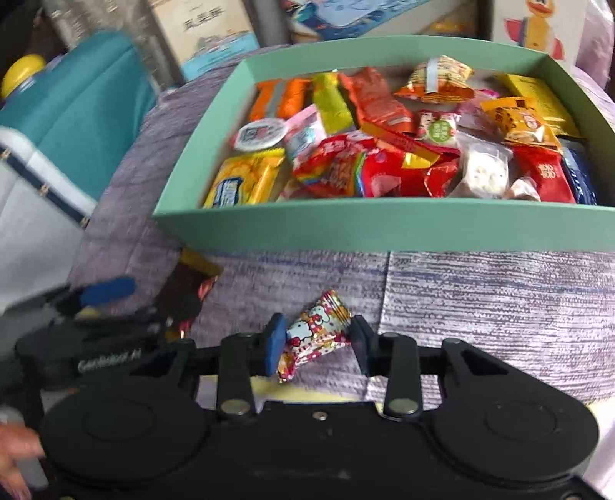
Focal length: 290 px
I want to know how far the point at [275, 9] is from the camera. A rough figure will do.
I'd estimate 0.34 m.
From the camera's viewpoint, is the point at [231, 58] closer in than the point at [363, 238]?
no
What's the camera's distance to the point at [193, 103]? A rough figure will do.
That's 0.37 m.
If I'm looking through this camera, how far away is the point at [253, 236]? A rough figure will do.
Around 0.19 m.
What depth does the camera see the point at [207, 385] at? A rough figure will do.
Looks like 0.16 m.
